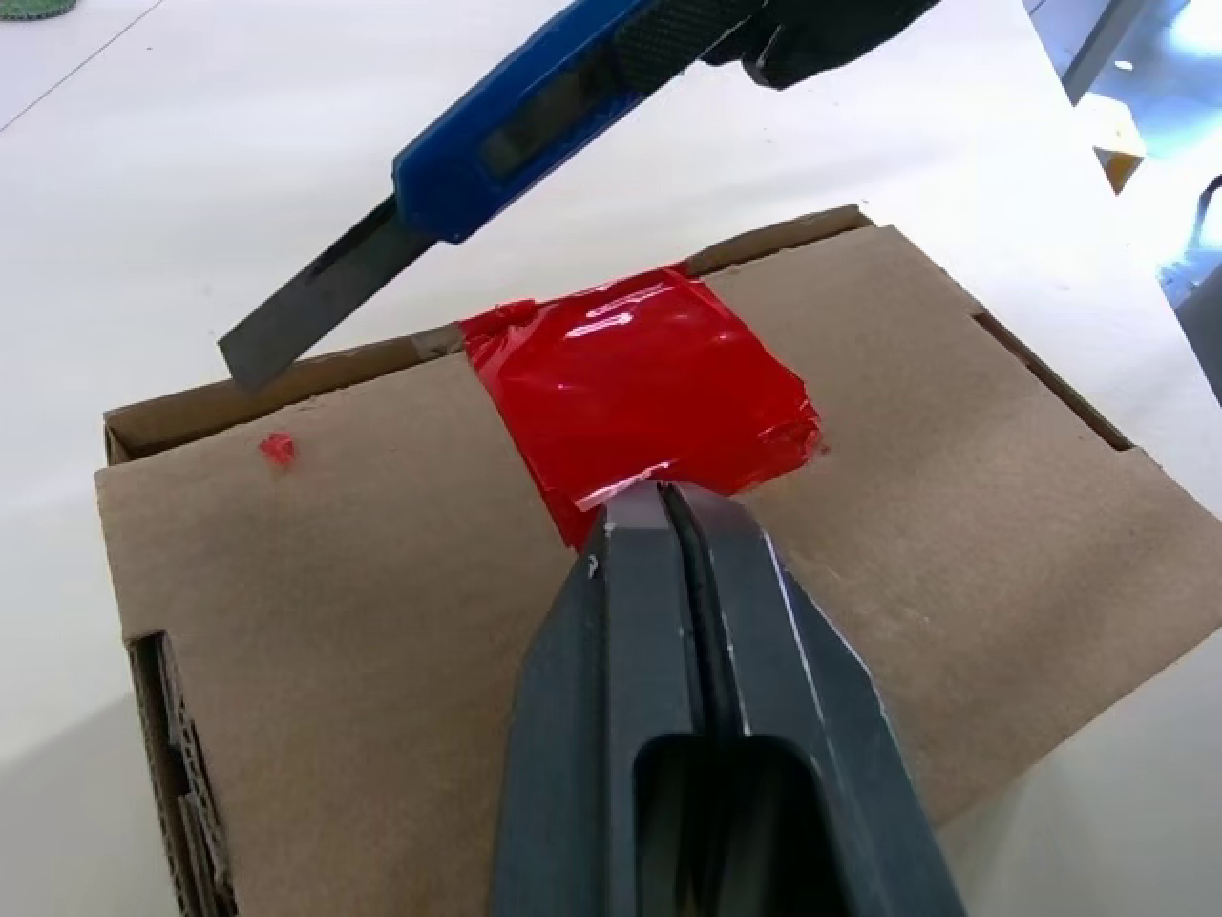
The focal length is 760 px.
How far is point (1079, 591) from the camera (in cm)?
10.5
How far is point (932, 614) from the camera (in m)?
0.102
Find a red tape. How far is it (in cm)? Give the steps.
Pixel: (631, 381)
Edge pixels: (512, 435), (765, 348)
Size in the image = √((765 − 512)² + (435 − 348)²) = 268 px
Real size ≈ 4.5 cm
Depth = focal length × real size ÷ size in the image = 760 × 4.5 ÷ 268 = 12.8 cm
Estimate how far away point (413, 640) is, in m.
0.094
